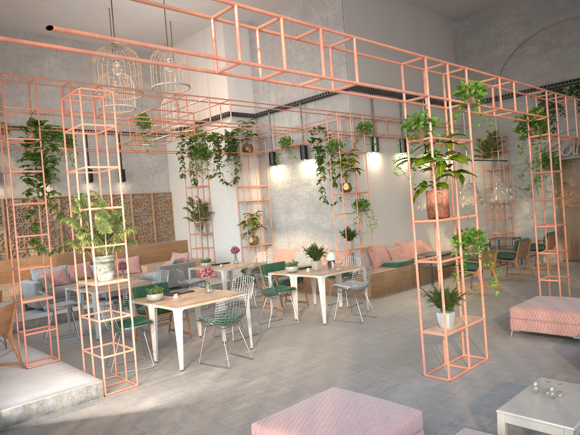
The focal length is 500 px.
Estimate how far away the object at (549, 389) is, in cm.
379.9
